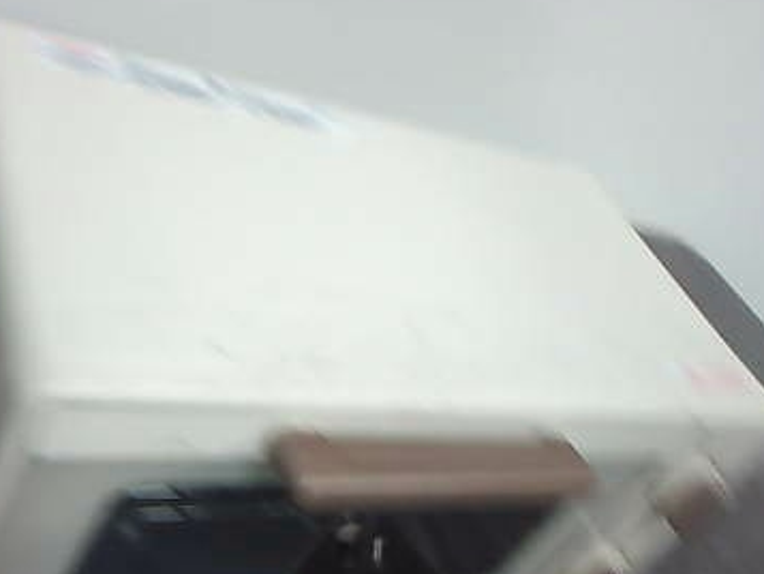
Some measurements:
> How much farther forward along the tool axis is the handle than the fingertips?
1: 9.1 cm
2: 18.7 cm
2
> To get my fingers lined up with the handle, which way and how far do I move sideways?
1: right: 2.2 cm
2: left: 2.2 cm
1
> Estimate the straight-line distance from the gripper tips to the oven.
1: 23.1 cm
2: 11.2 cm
1
